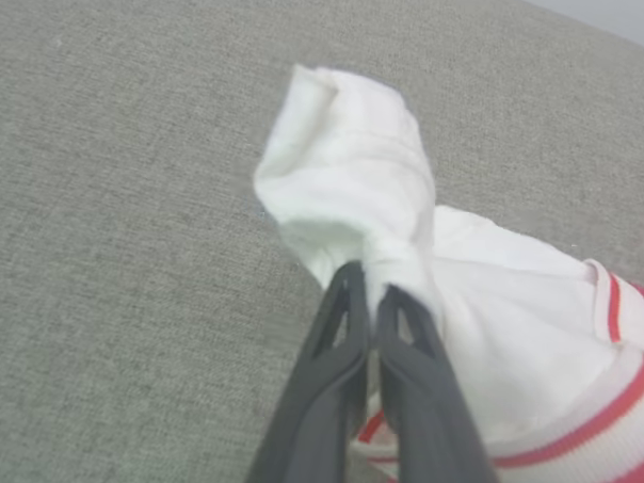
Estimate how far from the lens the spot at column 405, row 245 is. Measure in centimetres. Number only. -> 9.6
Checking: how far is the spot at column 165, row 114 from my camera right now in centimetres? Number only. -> 21.9
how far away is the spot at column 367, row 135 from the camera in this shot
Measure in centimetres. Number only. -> 11.0
